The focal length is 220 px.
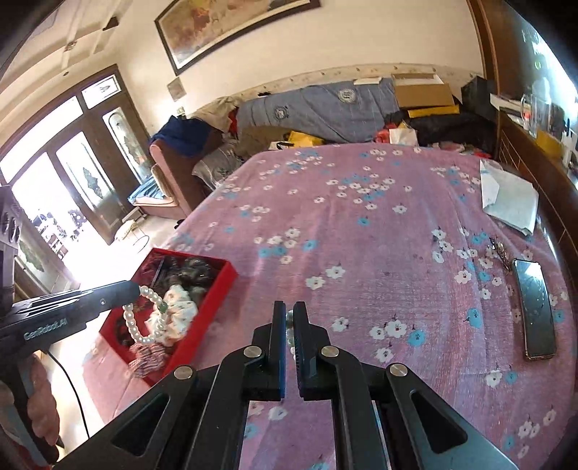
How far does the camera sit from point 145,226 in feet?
8.578

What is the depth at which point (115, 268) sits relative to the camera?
84.34 inches

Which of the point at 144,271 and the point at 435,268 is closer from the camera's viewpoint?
the point at 435,268

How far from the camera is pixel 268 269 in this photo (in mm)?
356

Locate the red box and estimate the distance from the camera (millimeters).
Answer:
[202, 318], 297 millimeters

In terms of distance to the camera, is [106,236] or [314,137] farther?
[106,236]

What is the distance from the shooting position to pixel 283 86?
160.7cm

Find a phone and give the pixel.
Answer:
[535,311]

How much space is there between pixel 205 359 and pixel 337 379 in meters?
0.269

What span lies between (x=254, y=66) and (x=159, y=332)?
225.2 cm

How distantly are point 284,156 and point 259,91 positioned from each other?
163.0cm

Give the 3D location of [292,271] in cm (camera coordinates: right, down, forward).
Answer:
(1.0, 3.4, 34.1)

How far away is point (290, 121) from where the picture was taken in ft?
5.074

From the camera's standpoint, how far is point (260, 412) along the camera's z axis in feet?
0.667

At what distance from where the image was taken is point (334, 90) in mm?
1282

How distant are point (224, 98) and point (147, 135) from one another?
2128 millimetres

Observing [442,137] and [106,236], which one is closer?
[442,137]

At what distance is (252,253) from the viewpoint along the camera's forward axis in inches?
15.54

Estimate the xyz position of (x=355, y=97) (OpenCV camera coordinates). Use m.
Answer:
(0.484, -1.044, 1.214)
